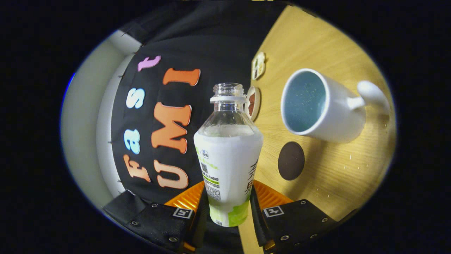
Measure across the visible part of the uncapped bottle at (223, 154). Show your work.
Actual span ≈ 5.3 cm
Edge pixels: (199, 160), (262, 147)
Span in the image = √((262 − 199)² + (160 − 147)²) = 64 px
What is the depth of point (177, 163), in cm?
69.2
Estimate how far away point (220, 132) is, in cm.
8.2
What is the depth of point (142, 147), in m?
0.687
